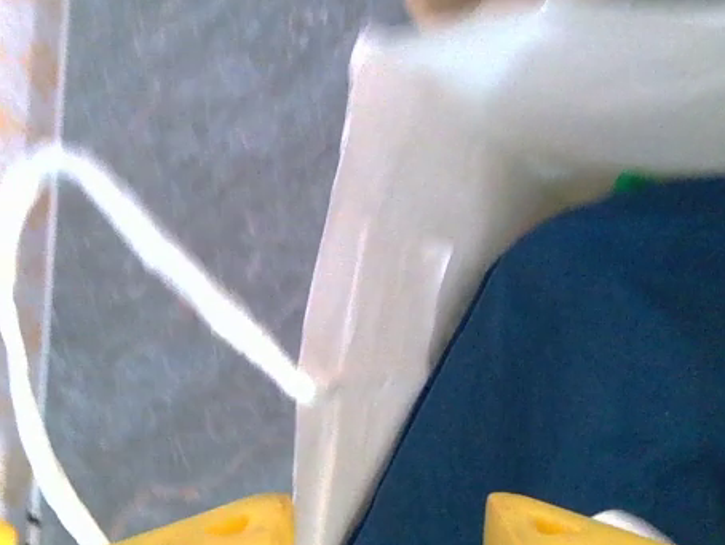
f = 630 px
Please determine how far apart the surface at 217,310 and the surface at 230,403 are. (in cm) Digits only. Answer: 7.2
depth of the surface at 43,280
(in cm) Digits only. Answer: 60.5
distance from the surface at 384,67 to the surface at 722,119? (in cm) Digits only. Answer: 7.5
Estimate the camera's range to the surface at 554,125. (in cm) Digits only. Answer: 15.2
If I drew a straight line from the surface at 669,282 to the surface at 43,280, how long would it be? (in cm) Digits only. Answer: 57.2
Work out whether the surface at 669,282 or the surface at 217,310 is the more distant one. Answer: surface at 217,310
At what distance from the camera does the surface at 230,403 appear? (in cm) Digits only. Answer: 47.3
